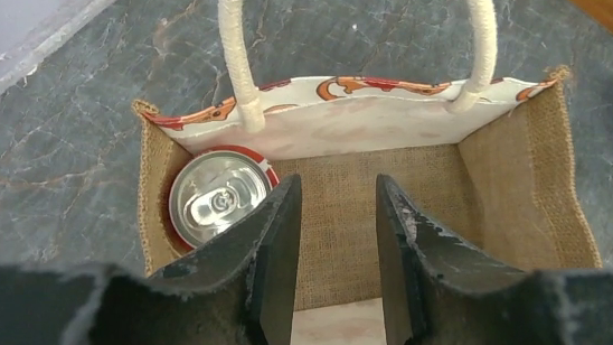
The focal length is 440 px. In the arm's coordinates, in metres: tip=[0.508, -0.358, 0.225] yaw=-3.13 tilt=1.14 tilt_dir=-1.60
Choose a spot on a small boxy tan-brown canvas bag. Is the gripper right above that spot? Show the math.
Small boxy tan-brown canvas bag: pixel (520, 180)
Where the gripper would land: (318, 212)
Gap right in the image ≈ 0.113 m
Gap up in the image ≈ 0.012 m
Image right, in the arm's axes = (cos(yaw), sin(yaw)) = (cos(-3.13), sin(-3.13)) = (-1.000, -0.012)
Image up, in the arm's axes = (-sin(yaw), cos(yaw)) = (0.012, -1.000)
Move = gap right * image right + gap up * image up = 0.113 * (-1.000, -0.012) + 0.012 * (0.012, -1.000) = (-0.113, -0.013) m
Target = tip + move = (0.508, -0.358) + (-0.113, -0.013) = (0.395, -0.371) m
Distance to move = sqrt((-0.113)^2 + (-0.013)^2) = 0.114 m
Lined up (within 0.02 m)? 0.114 >= 0.02, so no
